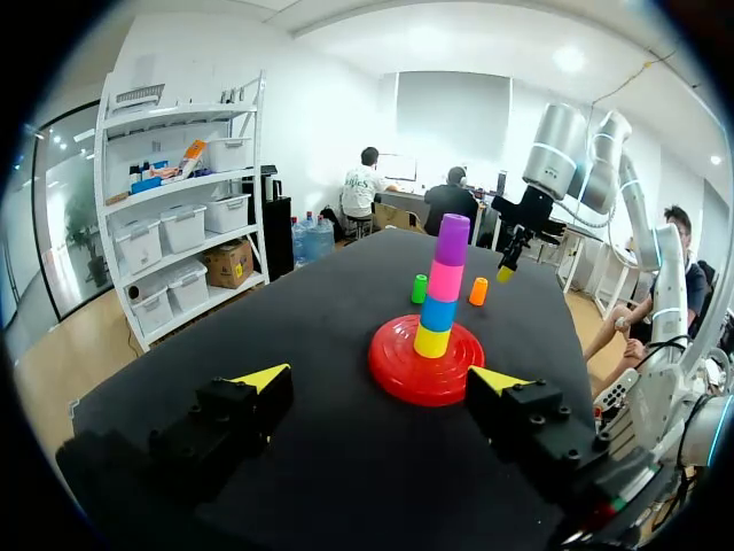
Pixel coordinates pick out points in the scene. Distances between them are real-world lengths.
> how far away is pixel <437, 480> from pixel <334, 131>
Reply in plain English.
roughly 118.4 in
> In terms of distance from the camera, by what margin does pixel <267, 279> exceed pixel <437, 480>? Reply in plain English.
59.7 in.
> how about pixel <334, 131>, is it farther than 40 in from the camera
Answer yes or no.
yes
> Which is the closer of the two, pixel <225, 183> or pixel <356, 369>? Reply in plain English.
Closer: pixel <356, 369>
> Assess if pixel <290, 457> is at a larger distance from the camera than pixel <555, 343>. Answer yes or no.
no
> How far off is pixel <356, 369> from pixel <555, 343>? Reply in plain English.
Roughly 15.6 in.
